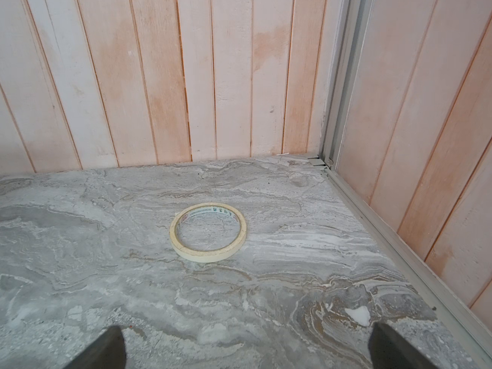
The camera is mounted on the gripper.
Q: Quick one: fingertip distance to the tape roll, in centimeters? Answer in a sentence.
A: From the end effector fingertips to the tape roll it is 19.4 cm.
